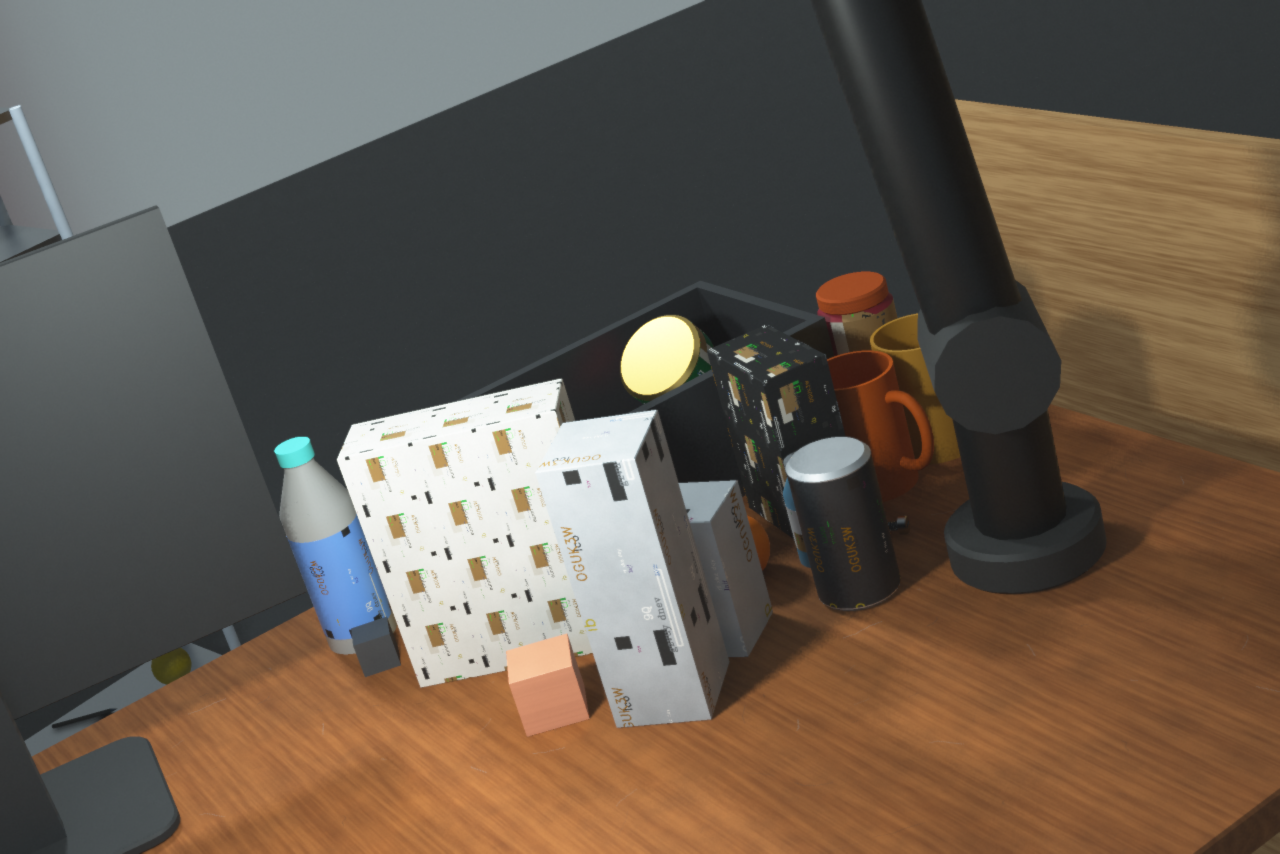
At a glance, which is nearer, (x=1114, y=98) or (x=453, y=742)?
(x=453, y=742)

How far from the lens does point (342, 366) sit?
4493 mm

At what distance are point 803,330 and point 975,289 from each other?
0.349 meters

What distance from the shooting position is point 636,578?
1.358 metres

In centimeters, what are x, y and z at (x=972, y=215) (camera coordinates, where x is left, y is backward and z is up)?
(-23.3, -134.5, 14.8)

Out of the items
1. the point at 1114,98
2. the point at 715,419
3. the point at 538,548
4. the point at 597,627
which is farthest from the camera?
the point at 1114,98

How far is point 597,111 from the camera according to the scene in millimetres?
5938

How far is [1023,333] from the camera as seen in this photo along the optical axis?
4.463 feet

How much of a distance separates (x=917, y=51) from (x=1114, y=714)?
0.464 metres

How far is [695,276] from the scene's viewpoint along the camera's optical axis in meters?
4.418

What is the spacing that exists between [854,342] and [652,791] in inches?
20.86

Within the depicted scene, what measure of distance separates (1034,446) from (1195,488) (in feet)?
0.586

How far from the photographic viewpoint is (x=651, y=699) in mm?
1405

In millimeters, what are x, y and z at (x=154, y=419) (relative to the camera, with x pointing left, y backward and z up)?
(361, -1430, 6)

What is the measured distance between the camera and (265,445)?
164.39 inches

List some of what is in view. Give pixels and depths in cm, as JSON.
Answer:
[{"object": "can", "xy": [663, 357], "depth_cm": 172.1}]

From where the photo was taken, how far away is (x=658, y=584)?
1356 mm

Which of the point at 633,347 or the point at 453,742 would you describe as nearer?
the point at 453,742
